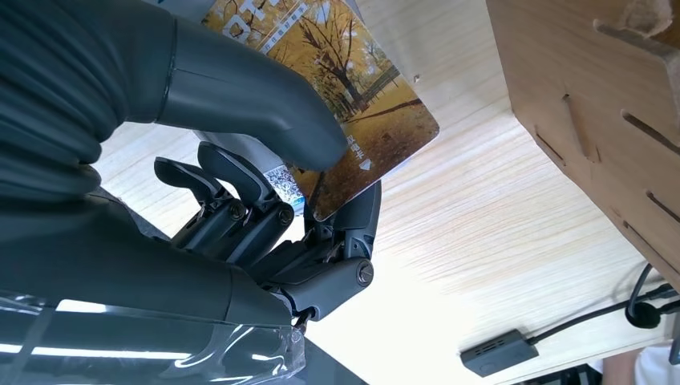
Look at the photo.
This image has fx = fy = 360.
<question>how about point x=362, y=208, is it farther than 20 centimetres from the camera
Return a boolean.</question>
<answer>False</answer>
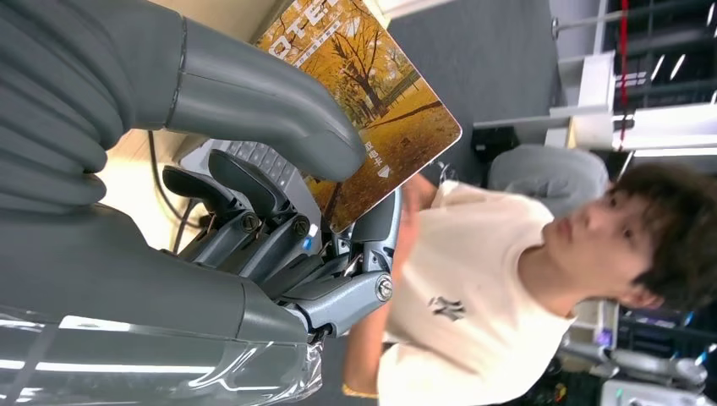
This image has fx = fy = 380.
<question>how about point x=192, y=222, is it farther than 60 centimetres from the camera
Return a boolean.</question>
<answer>False</answer>
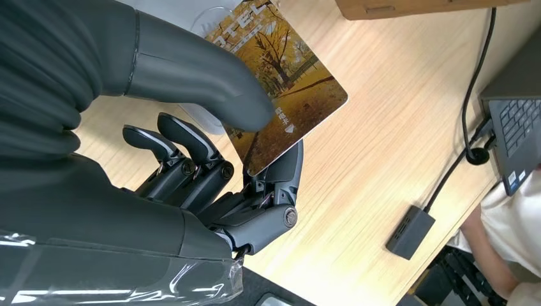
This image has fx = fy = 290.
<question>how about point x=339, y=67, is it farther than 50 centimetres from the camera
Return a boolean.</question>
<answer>False</answer>
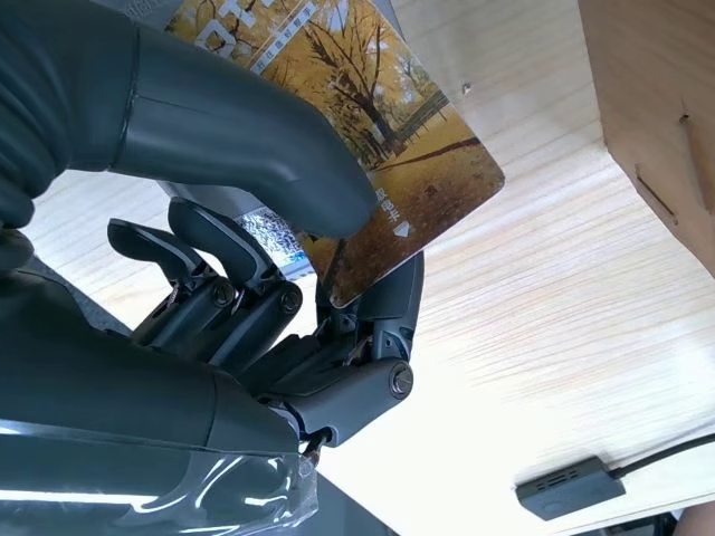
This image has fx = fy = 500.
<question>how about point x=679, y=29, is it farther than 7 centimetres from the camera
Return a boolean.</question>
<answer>True</answer>
